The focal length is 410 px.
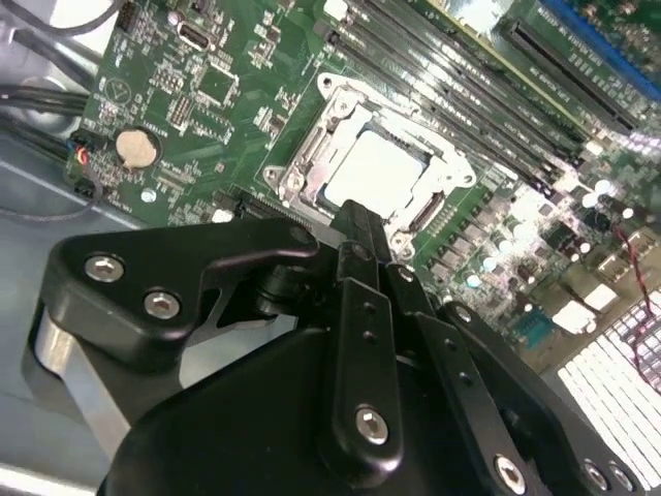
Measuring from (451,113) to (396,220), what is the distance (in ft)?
0.212

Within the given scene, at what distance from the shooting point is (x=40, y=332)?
2.81 inches

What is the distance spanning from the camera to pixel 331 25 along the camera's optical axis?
17.7 cm

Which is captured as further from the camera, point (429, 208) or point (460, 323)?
point (429, 208)

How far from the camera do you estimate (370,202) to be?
0.752ft

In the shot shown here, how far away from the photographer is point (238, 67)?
20.1cm

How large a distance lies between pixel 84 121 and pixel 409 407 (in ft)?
0.709

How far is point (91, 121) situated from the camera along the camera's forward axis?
0.689 feet

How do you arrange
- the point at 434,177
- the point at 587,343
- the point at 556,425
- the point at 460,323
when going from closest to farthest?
the point at 556,425 < the point at 460,323 < the point at 434,177 < the point at 587,343

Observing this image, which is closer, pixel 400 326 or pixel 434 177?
pixel 400 326

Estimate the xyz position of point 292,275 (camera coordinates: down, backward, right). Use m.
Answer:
(0.008, -0.107, -0.009)

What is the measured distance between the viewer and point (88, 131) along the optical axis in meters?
0.209

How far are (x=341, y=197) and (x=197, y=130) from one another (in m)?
0.084

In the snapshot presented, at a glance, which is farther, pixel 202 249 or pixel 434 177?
pixel 434 177

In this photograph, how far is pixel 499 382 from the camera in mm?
100

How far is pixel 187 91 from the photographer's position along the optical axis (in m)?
0.205

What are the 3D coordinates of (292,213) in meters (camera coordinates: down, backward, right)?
(-0.019, -0.239, -0.021)

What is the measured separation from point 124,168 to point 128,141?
0.060ft

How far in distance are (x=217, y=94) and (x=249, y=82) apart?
0.018m

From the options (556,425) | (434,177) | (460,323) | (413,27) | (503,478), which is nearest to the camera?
(503,478)

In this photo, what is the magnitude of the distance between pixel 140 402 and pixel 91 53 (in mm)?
212

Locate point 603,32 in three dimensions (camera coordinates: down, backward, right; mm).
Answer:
(-97, -184, 125)

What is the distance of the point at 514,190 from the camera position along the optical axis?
0.238 metres
